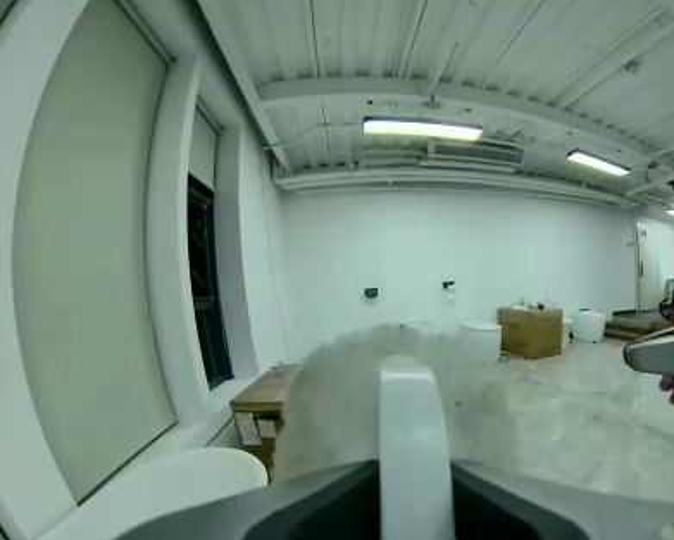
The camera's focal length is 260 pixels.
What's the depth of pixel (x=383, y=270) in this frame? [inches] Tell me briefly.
The camera sees pixel (x=383, y=270) at a depth of 131.7 in.
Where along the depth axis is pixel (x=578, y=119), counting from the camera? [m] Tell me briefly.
Pixel (x=578, y=119) appears at a camera distance of 1.929 m.
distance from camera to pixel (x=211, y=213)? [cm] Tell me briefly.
Relative to the camera, pixel (x=211, y=213) sits at a depth of 211.6 cm.
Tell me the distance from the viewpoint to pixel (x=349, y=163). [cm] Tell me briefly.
Looking through the camera, pixel (x=349, y=163) is about 350.5 cm away.
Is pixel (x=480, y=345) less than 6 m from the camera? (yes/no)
Yes.
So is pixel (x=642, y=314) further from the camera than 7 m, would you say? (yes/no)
No.
